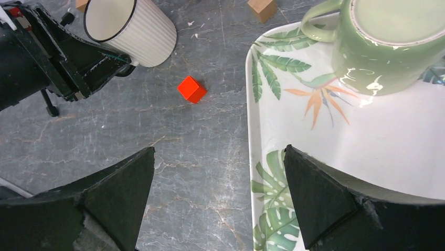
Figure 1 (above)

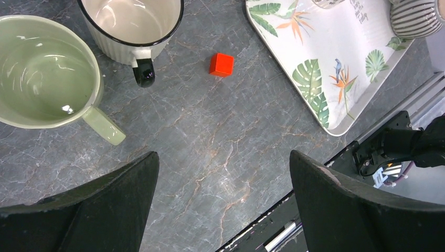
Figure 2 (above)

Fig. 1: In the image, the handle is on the right.
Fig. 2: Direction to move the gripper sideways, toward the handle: left.
